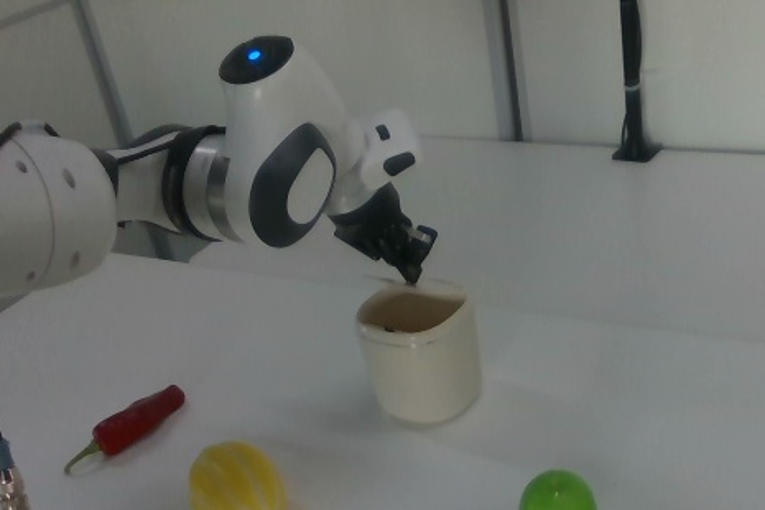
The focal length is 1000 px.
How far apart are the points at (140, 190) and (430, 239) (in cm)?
30.8
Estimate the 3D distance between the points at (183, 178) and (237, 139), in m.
0.064
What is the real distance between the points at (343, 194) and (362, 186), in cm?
2.1
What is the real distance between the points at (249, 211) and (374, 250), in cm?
26.3
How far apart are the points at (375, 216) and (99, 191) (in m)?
0.366
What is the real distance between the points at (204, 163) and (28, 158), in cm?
22.4
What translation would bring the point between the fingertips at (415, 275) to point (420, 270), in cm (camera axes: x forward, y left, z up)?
-1.5, -0.7, 0.4
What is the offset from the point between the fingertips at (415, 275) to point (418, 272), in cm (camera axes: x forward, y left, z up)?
-2.1, -0.5, 0.2
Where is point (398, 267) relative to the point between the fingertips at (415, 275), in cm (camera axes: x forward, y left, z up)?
-3.1, 1.6, 0.7
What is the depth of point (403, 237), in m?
1.062
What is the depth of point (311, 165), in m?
0.878
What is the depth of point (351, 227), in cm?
102.6
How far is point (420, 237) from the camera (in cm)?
106.5
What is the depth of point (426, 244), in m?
1.064
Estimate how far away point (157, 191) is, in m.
0.891
